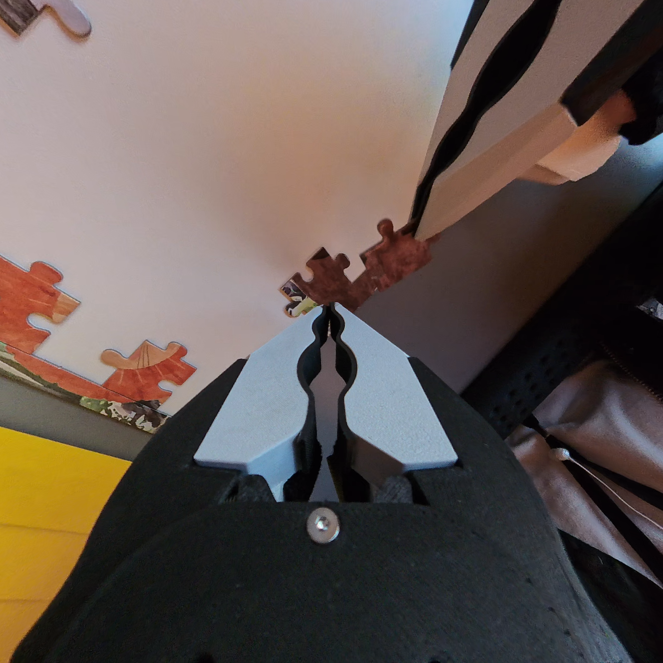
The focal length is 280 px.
depth to the white puzzle board at <222, 161>: 12.6 centimetres
deeper of pixel <203, 374> and pixel <85, 117>: Pixel <203, 374>
pixel <381, 115>–pixel <391, 153> distance: 1.8 centimetres
pixel <203, 374> ↔ the white puzzle board at <222, 161> distance: 11.3 centimetres
pixel <381, 115> camera range: 14.3 centimetres
pixel <391, 153> camera distance: 15.3 centimetres
pixel <612, 348> range from camera: 30.7 centimetres
